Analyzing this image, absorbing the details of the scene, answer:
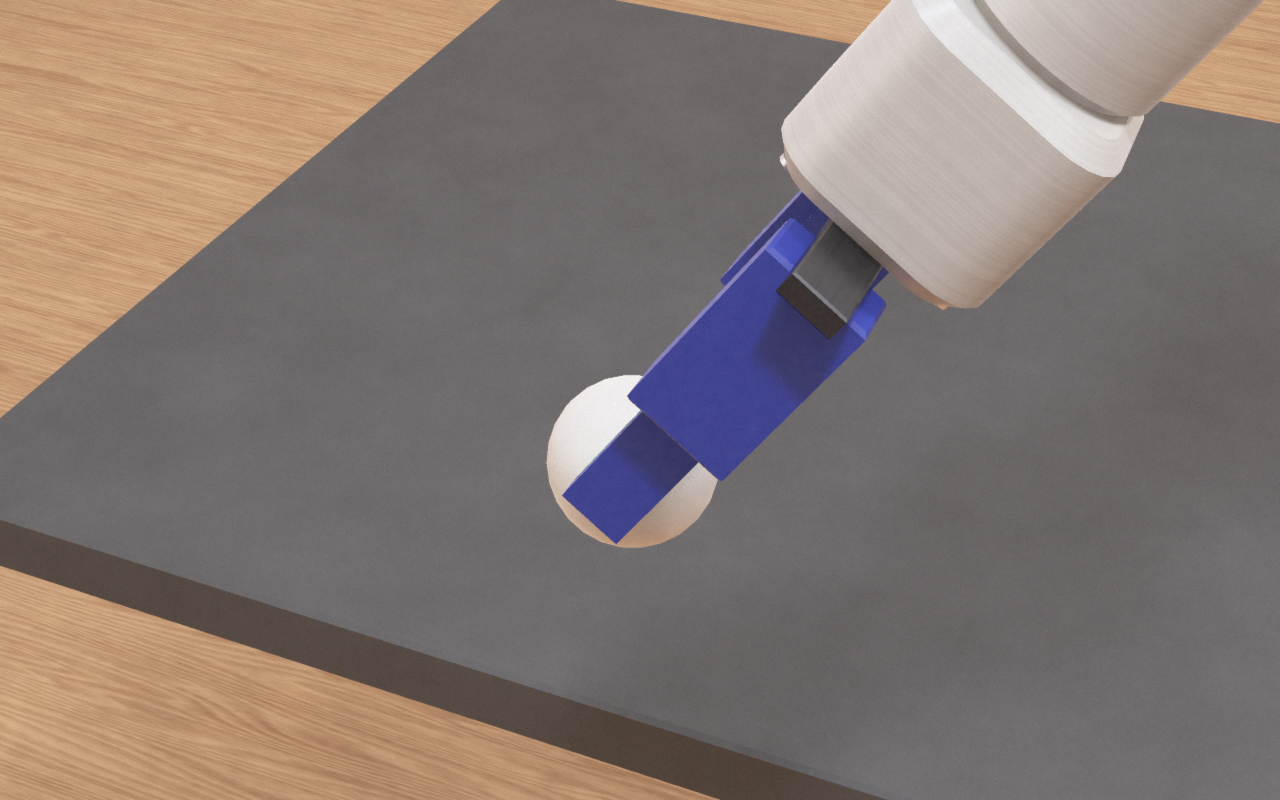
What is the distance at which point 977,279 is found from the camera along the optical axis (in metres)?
0.419

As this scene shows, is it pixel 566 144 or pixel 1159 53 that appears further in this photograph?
pixel 566 144

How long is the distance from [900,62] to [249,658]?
1473 millimetres

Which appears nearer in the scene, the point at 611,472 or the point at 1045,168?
the point at 1045,168

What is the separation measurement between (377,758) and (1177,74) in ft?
4.519

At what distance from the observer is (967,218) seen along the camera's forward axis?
411mm

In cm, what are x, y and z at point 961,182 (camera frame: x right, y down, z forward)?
(6.1, -4.1, 40.9)

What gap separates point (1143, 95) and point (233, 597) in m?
0.507

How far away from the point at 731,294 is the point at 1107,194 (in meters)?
0.672

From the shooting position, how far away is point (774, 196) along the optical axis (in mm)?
1061

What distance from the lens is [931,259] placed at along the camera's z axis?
1.370ft

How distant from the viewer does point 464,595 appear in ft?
2.684

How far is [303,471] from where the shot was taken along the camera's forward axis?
88.4 centimetres

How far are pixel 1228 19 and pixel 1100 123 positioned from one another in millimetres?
30

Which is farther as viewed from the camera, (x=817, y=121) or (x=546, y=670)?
(x=546, y=670)

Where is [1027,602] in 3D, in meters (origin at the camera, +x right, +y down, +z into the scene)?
(0.146, 0.076, 0.810)

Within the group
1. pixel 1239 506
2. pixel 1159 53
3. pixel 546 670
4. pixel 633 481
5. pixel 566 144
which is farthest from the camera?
pixel 566 144

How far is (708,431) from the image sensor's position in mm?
440

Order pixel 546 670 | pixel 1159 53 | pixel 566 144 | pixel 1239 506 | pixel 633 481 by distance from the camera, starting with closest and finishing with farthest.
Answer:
pixel 1159 53
pixel 633 481
pixel 546 670
pixel 1239 506
pixel 566 144

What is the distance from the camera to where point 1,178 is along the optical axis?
2476 millimetres

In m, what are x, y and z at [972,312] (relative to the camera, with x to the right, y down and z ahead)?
(0.150, -0.040, 0.973)

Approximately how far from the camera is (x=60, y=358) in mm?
2172

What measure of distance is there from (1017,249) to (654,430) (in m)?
0.089
